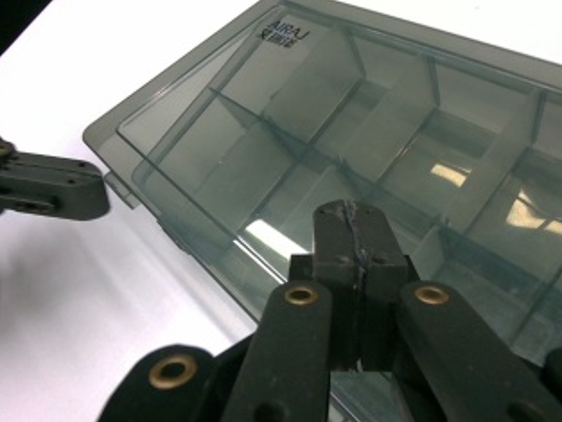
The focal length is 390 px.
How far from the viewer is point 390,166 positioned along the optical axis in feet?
0.63

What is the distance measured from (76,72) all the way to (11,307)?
0.21 meters

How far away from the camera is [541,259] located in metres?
0.14

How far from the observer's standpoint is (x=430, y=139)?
188mm

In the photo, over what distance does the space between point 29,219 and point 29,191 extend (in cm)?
15.9

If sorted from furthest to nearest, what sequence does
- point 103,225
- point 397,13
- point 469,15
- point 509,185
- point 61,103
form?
point 61,103 → point 103,225 → point 397,13 → point 469,15 → point 509,185

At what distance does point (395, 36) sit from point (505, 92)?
5.4 centimetres

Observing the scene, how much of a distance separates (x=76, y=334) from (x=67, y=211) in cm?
9.9

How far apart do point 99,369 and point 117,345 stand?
0.62 inches

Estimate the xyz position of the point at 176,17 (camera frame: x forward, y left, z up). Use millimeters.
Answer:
(336, 87, 164)

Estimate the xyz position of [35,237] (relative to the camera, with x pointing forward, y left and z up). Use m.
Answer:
(0.299, 0.179, -0.020)

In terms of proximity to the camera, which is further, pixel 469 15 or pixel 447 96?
pixel 469 15

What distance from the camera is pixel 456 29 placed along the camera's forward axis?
20.8 cm

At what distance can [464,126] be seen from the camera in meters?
0.18

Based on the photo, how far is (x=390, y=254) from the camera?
0.08 metres

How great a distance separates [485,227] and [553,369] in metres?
0.12

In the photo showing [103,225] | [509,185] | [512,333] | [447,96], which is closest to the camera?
[512,333]

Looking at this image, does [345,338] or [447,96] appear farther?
[447,96]

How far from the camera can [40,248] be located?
0.29 m

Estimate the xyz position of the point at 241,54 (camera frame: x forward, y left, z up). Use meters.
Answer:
(0.219, 0.021, 0.087)

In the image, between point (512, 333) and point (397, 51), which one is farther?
point (397, 51)

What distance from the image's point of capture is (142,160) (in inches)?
8.13

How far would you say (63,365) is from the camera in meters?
0.24
